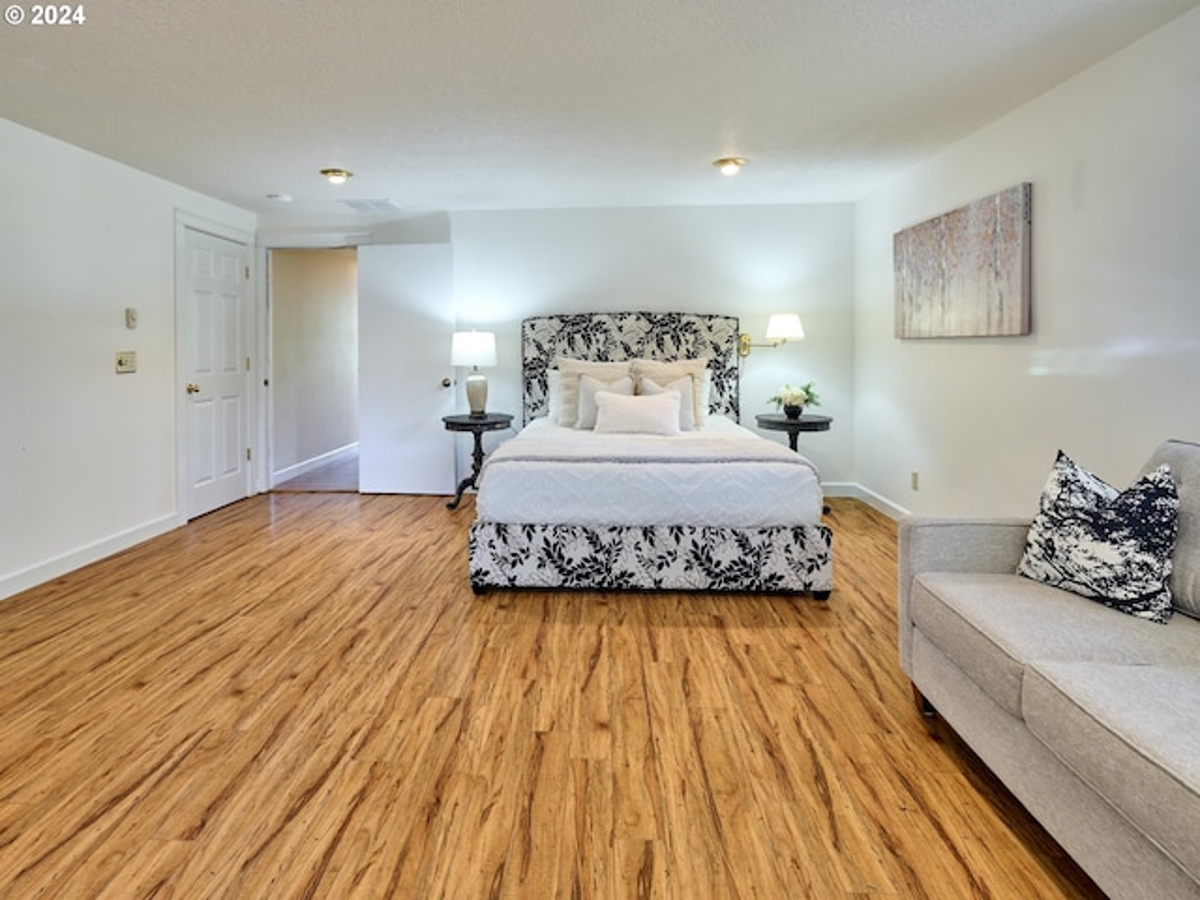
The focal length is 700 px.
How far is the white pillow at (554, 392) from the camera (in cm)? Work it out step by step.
Edges: (553, 368), (555, 423)
Actual span ~ 40.8 cm
Span in the image = sqrt((555 - 553)**2 + (423 - 368)**2) = 55 px
Distance = focal length * actual span / span in the image = 700 * 40.8 / 55 = 519.3 cm
